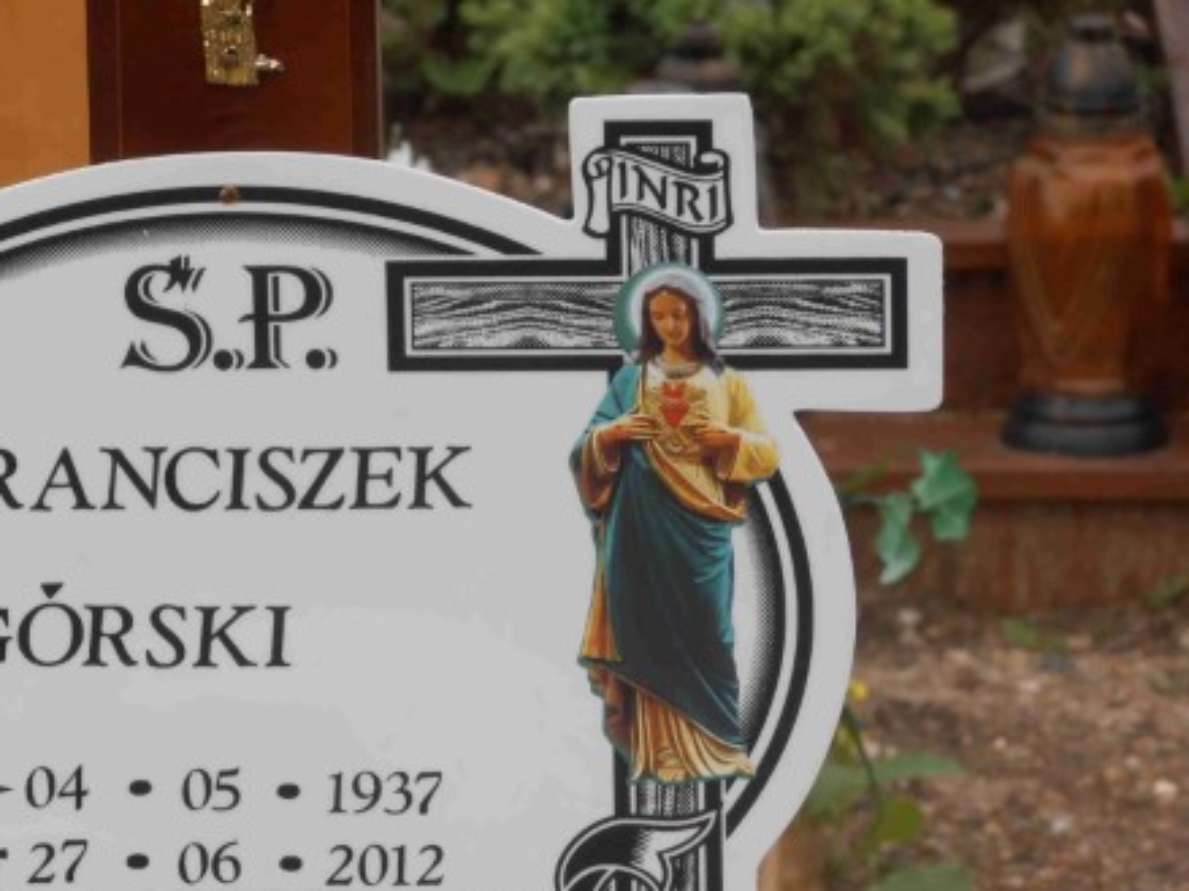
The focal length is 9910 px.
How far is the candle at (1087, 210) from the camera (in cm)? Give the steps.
Opposite edges: (1093, 14), (1084, 457)
Physical span ≈ 29.4 cm
Apparent span = √((1093 − 1084)² + (457 − 14)²) = 443 px
Distance = focal length × physical span / apparent span = 9910 × 29.4 / 443 = 657.7 cm
